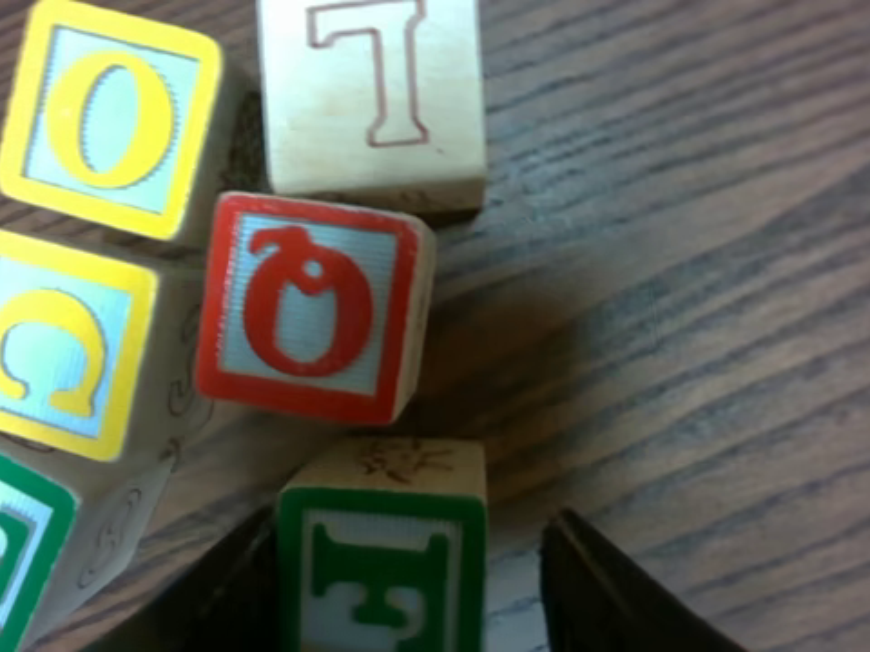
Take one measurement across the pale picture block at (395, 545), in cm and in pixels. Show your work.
Physical size ≈ 2.8 cm
Endpoints: (278, 545), (484, 545)
Size in the image = 484 − 278 = 206 px
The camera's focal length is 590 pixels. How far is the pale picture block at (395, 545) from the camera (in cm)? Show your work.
Depth = focal length × physical size / size in the image = 590 × 2.8 / 206 = 8.0 cm
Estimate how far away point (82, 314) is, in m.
0.085
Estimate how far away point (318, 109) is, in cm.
8.1
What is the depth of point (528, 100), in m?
0.107
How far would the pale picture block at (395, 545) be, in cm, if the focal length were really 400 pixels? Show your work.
Depth = focal length × physical size / size in the image = 400 × 2.8 / 206 = 5.4 cm
